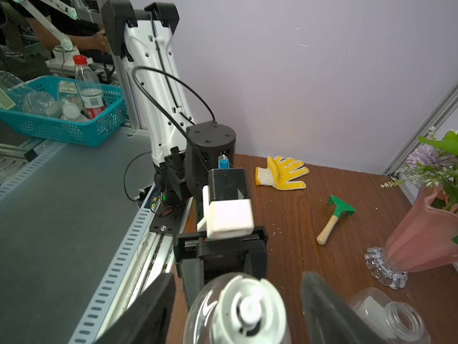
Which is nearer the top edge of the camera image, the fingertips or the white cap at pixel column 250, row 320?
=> the fingertips
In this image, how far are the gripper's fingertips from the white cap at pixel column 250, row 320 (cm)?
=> 1.8 centimeters
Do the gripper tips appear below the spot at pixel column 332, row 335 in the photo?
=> no
